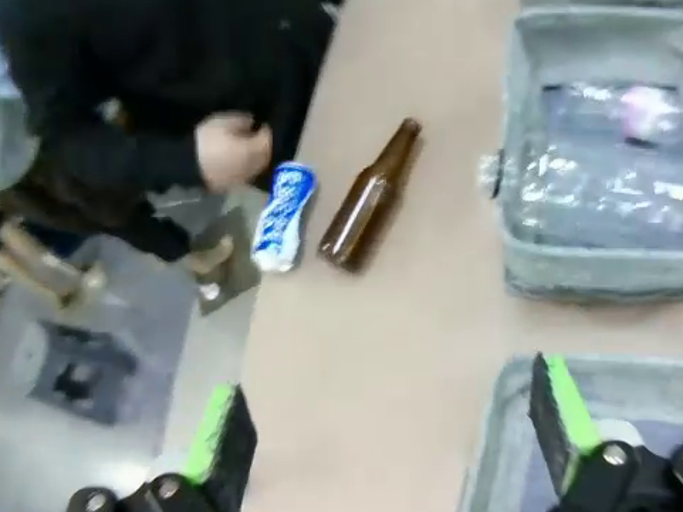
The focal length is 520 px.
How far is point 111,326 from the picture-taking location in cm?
218.4

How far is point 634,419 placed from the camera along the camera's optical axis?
0.384 m

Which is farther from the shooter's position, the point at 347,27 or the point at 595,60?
the point at 347,27

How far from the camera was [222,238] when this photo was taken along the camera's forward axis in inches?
78.89

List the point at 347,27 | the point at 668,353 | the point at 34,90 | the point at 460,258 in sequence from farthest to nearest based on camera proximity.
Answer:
1. the point at 347,27
2. the point at 34,90
3. the point at 460,258
4. the point at 668,353

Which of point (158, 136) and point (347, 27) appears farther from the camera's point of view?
point (347, 27)

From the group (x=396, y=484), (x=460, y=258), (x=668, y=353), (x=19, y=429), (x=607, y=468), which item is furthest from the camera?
(x=19, y=429)

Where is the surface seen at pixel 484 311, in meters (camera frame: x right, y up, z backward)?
(0.142, -0.055, -0.497)

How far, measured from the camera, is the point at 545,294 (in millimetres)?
461

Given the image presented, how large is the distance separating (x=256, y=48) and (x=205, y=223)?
4.864 feet

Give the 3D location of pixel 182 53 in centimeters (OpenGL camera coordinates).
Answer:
(-22.2, 27.9, -65.2)

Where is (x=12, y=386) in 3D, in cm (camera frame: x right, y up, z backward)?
(-190.4, -75.3, -248.2)

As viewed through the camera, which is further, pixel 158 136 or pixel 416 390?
pixel 158 136

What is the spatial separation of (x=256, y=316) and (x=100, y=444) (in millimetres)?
1784

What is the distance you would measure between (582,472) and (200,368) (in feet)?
6.135

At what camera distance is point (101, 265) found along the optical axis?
239.4cm

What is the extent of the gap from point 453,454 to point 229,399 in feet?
1.271

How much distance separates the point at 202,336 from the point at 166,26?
143.0cm

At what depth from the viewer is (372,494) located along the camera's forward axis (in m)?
0.478

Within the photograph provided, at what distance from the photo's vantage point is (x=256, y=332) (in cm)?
62.6

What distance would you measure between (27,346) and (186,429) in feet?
2.430

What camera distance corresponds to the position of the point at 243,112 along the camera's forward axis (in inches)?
29.13

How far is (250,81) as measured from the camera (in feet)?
2.363
